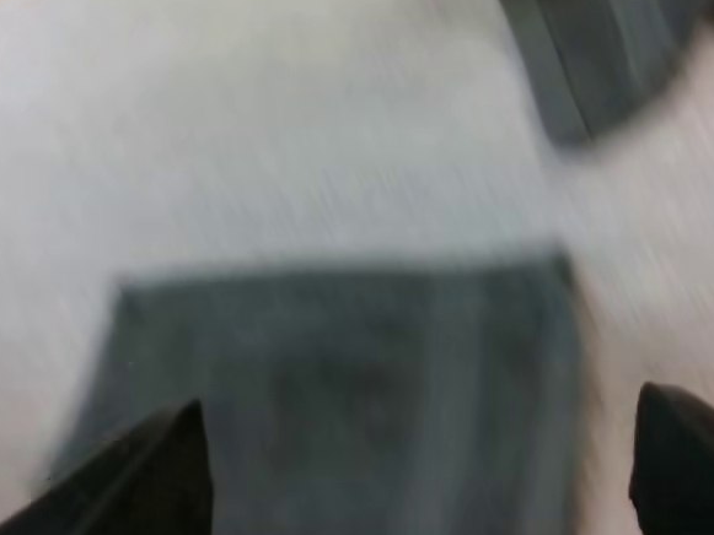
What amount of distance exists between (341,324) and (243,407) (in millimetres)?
67

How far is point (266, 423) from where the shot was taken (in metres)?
0.373

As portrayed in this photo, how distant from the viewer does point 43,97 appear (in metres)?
0.558

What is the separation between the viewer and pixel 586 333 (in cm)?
31.2

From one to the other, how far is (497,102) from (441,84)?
35mm

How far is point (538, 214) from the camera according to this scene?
0.340 meters

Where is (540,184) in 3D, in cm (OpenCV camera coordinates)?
(8.4, -3.8, 34.5)

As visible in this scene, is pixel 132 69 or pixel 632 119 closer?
pixel 632 119

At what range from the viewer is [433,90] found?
39.2 centimetres

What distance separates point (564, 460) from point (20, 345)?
345 millimetres

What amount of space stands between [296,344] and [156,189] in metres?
0.155

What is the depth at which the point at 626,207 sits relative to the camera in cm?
32.2

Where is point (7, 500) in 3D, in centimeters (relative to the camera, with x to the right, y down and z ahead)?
(-20.2, 13.5, 44.0)

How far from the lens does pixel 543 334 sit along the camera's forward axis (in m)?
0.321

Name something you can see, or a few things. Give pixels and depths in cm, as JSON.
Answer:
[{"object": "folded towel", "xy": [342, 399], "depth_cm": 35.8}]

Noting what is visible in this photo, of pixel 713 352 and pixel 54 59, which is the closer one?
pixel 713 352

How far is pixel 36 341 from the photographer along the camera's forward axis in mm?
472

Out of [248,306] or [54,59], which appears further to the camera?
[54,59]
